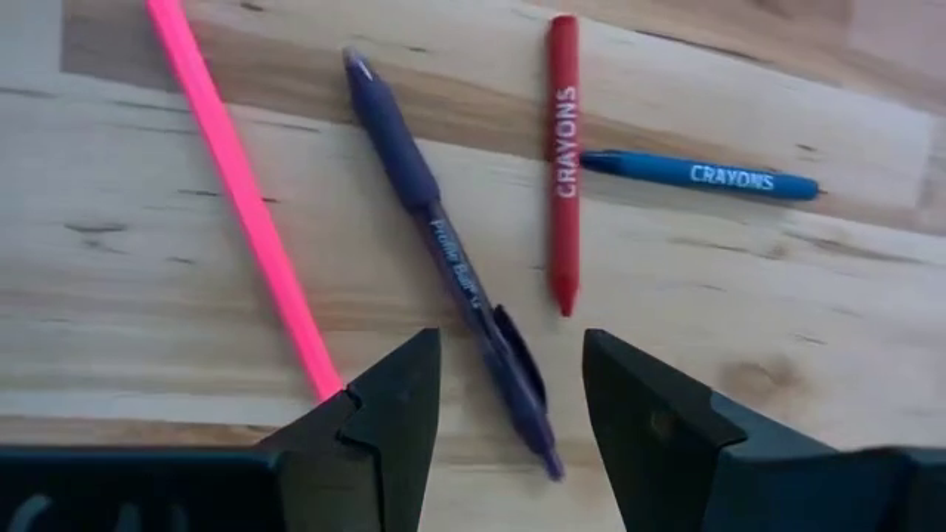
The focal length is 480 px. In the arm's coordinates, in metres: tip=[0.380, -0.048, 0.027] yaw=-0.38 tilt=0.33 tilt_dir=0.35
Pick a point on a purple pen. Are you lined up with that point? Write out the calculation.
Purple pen: pixel (442, 253)
Going straight down, the gripper lands at: (479, 318)
Gap right in the image: about -0.011 m
Gap up in the image: about 0.020 m
Image right, in the arm's axes = (cos(yaw), sin(yaw)) = (cos(-0.38), sin(-0.38)) = (0.929, -0.371)
Image up, in the arm's axes = (-sin(yaw), cos(yaw)) = (0.371, 0.929)
Move = gap right * image right + gap up * image up = -0.011 * (0.929, -0.371) + 0.020 * (0.371, 0.929) = (-0.003, 0.023) m
New position = tip + move = (0.380, -0.048) + (-0.003, 0.023) = (0.377, -0.025) m
Length of the move = sqrt((-0.003)^2 + 0.023^2) = 0.023 m
Lined up (within 0.02 m)? 0.023 >= 0.02, so no
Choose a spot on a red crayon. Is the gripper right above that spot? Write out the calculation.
Red crayon: pixel (563, 163)
Going straight down, the gripper lands at: (479, 318)
Gap right in the image: about 0.026 m
Gap up in the image: about 0.047 m
Image right, in the arm's axes = (cos(yaw), sin(yaw)) = (cos(-0.38), sin(-0.38)) = (0.929, -0.371)
Image up, in the arm's axes = (-sin(yaw), cos(yaw)) = (0.371, 0.929)
Move = gap right * image right + gap up * image up = 0.026 * (0.929, -0.371) + 0.047 * (0.371, 0.929) = (0.042, 0.034) m
New position = tip + move = (0.380, -0.048) + (0.042, 0.034) = (0.422, -0.014) m
Length of the move = sqrt(0.042^2 + 0.034^2) = 0.054 m
Lined up (within 0.02 m)? 0.054 >= 0.02, so no
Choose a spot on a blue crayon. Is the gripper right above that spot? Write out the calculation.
Blue crayon: pixel (702, 176)
Going straight down, the gripper lands at: (479, 318)
Gap right in the image: about 0.073 m
Gap up in the image: about 0.043 m
Image right, in the arm's axes = (cos(yaw), sin(yaw)) = (cos(-0.38), sin(-0.38)) = (0.929, -0.371)
Image up, in the arm's axes = (-sin(yaw), cos(yaw)) = (0.371, 0.929)
Move = gap right * image right + gap up * image up = 0.073 * (0.929, -0.371) + 0.043 * (0.371, 0.929) = (0.084, 0.013) m
New position = tip + move = (0.380, -0.048) + (0.084, 0.013) = (0.464, -0.035) m
Length of the move = sqrt(0.084^2 + 0.013^2) = 0.085 m
Lined up (within 0.02 m)? 0.085 >= 0.02, so no
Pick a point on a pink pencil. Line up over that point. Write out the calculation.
Pink pencil: pixel (237, 192)
Going straight down, the gripper lands at: (479, 318)
Gap right in the image: about -0.066 m
Gap up in the image: about 0.038 m
Image right, in the arm's axes = (cos(yaw), sin(yaw)) = (cos(-0.38), sin(-0.38)) = (0.929, -0.371)
Image up, in the arm's axes = (-sin(yaw), cos(yaw)) = (0.371, 0.929)
Move = gap right * image right + gap up * image up = -0.066 * (0.929, -0.371) + 0.038 * (0.371, 0.929) = (-0.047, 0.060) m
New position = tip + move = (0.380, -0.048) + (-0.047, 0.060) = (0.333, 0.012) m
Length of the move = sqrt((-0.047)^2 + 0.060^2) = 0.076 m
Lined up before the move (within 0.02 m)? 0.076 >= 0.02, so no
